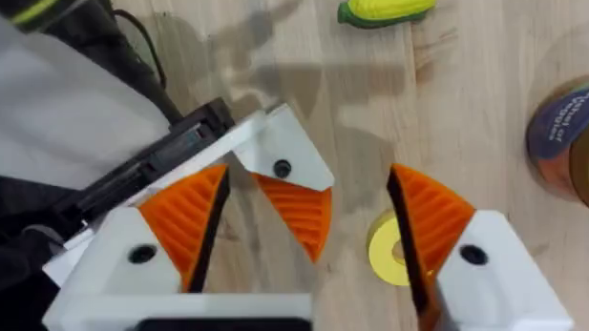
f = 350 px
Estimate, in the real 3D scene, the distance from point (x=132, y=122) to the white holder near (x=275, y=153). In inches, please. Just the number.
2.9
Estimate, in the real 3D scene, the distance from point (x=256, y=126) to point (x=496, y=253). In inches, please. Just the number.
4.8
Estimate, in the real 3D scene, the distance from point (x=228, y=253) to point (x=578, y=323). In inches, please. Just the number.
17.3
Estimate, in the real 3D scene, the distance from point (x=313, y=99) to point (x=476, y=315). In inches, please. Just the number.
11.5
